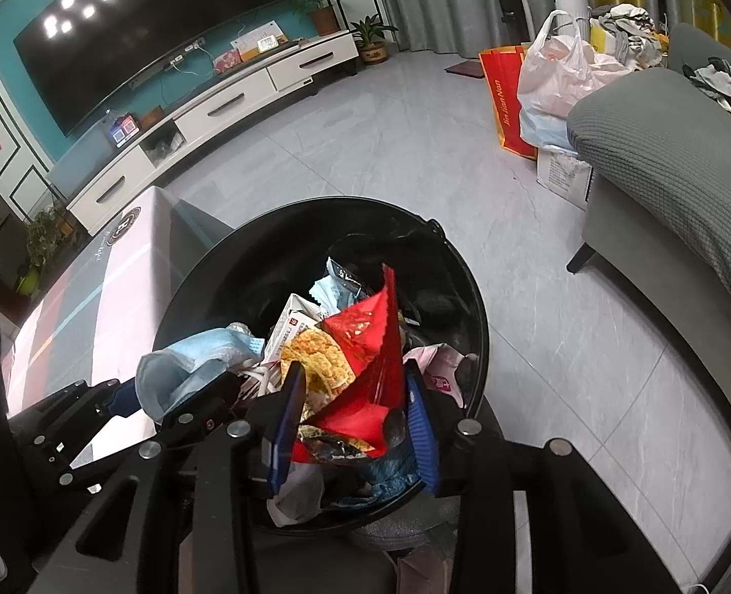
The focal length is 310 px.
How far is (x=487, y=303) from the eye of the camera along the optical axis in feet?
2.053

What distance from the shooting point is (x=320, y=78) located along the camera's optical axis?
1663mm

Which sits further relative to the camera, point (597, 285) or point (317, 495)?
point (597, 285)

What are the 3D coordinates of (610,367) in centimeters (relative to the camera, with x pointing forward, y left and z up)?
(46.6, -48.8, -14.3)

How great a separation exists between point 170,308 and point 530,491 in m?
0.246

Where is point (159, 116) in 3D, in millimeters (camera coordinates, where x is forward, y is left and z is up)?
(1257, 1160, 1018)

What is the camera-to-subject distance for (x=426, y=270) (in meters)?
0.207

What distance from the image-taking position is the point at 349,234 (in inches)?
9.73

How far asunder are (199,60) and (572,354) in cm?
225.8

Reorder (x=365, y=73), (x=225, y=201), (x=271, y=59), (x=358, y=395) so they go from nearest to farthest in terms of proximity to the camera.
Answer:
1. (x=358, y=395)
2. (x=225, y=201)
3. (x=271, y=59)
4. (x=365, y=73)

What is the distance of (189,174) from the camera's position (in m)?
1.496

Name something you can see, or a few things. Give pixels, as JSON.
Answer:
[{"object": "red snack wrapper", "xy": [366, 346]}]

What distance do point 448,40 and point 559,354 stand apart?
2187mm

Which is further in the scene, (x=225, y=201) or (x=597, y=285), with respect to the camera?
(x=225, y=201)

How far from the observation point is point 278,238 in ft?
0.826

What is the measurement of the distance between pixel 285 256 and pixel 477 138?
0.997 metres

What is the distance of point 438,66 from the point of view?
1.531 meters

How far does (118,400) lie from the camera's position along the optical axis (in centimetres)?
12.1
